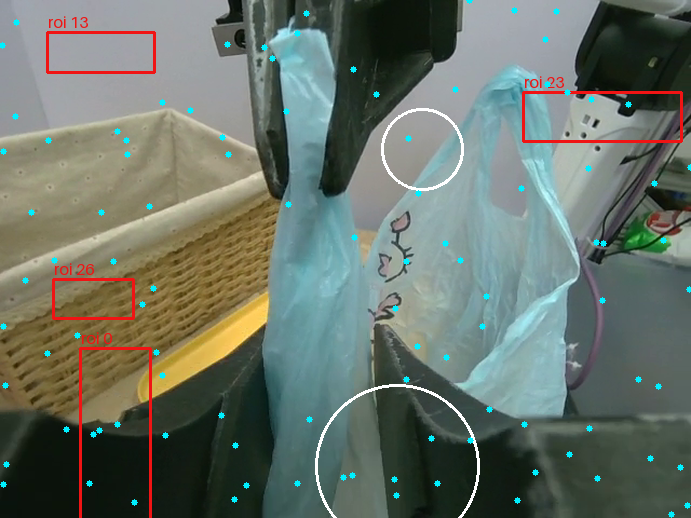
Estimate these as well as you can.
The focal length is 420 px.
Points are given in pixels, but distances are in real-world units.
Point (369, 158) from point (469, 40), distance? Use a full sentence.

The distance of point (369, 158) from point (469, 40) is about 23.6 cm.

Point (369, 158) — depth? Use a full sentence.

From where the picture was taken, point (369, 158) is about 73.6 cm away.

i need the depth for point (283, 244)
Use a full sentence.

In camera coordinates, point (283, 244) has a depth of 8.6 cm.

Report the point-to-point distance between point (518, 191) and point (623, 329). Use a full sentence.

Point (623, 329) lies at a distance from point (518, 191) of about 29.0 cm.

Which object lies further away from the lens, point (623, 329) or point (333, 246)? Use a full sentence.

Comparing how far point (623, 329) and point (333, 246) are from the camera, the farther is point (623, 329).

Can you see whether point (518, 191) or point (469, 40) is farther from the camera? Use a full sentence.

Of point (518, 191) and point (469, 40), the more distant from the viewpoint is point (518, 191).

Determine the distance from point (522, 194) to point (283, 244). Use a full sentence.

Measured point to point, point (522, 194) and point (283, 244) are 77.1 cm apart.

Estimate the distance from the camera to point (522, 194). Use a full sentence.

Point (522, 194) has a depth from the camera of 77.4 cm.

